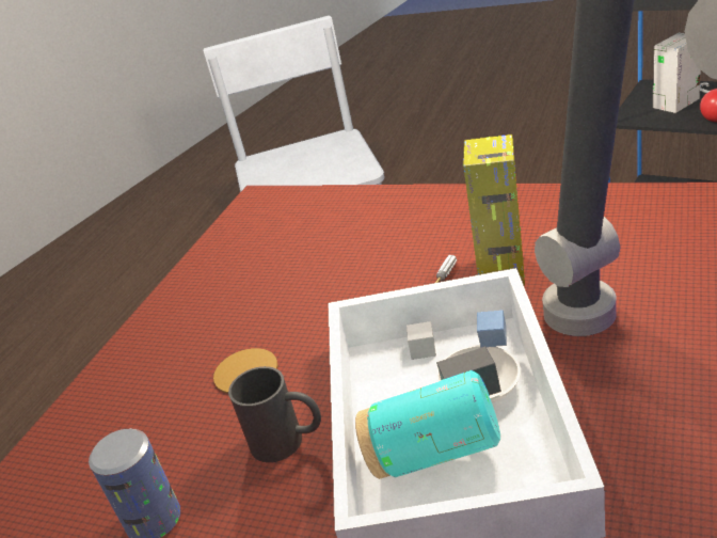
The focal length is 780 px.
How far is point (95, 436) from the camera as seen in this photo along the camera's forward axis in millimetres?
1049

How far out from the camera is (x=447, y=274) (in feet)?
3.92

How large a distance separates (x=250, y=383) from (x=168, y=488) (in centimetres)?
15.7

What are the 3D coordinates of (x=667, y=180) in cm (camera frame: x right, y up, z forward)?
(90.9, 25.9, 229.4)

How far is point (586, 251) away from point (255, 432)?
46.2cm

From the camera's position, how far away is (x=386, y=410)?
2.791 ft

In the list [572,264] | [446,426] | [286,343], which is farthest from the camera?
[286,343]

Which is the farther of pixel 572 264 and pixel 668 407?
pixel 572 264

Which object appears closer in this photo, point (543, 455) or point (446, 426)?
point (446, 426)

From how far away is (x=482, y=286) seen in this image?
3.453 ft

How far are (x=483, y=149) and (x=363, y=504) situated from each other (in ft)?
1.65

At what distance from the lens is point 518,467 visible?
0.87 meters

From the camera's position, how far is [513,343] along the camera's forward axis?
3.411 ft

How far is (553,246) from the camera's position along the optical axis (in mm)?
978

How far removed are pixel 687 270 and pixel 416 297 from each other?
15.37 inches

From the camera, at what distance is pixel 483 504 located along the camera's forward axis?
746 millimetres

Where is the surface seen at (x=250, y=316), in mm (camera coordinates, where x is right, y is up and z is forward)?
(-170, -74, 1214)
